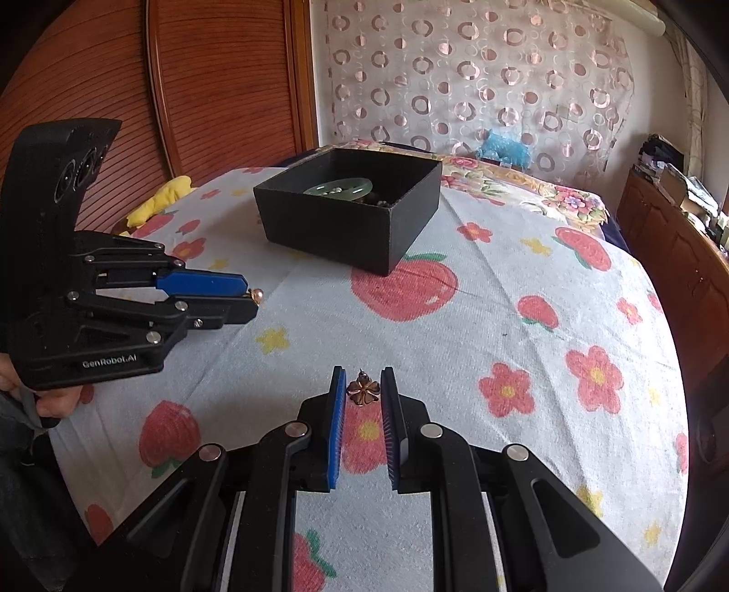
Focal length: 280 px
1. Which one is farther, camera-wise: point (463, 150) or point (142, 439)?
Of point (463, 150) and point (142, 439), the one sitting further away is point (463, 150).
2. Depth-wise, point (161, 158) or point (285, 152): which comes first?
Of point (285, 152) and point (161, 158), the one nearer the lens is point (161, 158).
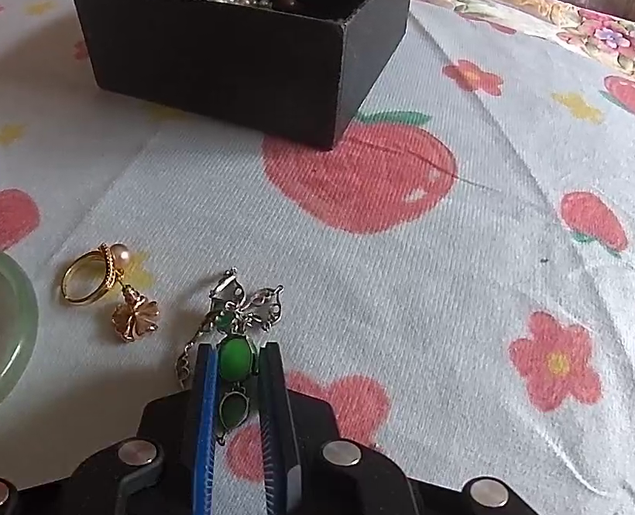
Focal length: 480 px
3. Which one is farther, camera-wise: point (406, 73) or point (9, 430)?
Of point (406, 73) and point (9, 430), the one sitting further away is point (406, 73).
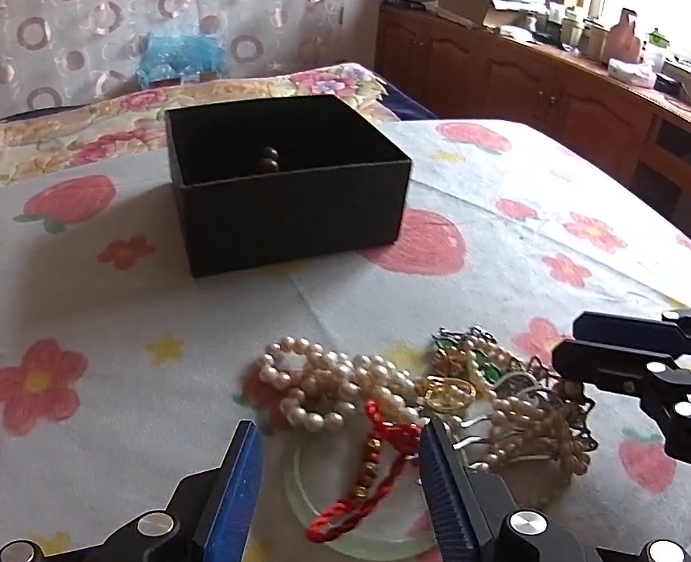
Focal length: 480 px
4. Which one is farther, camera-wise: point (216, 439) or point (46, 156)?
Of point (216, 439) and point (46, 156), the one sitting further away is point (46, 156).
